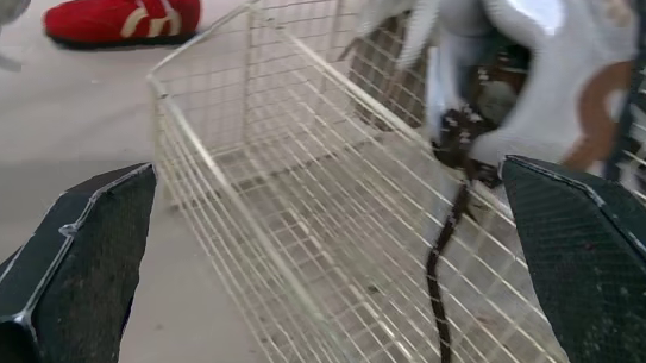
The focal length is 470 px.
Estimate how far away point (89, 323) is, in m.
0.069
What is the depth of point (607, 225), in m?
0.069
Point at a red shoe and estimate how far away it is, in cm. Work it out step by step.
Location: (151, 12)
Edge pixels: (44, 15), (199, 7)
Span in the image = √((199 - 44)² + (15 - 7)²) = 155 px
Real span ≈ 16.0 cm
Distance = focal length · real span / span in the image = 470 · 16.0 / 155 = 48.5 cm
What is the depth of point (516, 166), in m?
0.096
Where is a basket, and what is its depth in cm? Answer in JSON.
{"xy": [313, 202], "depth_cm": 34.3}
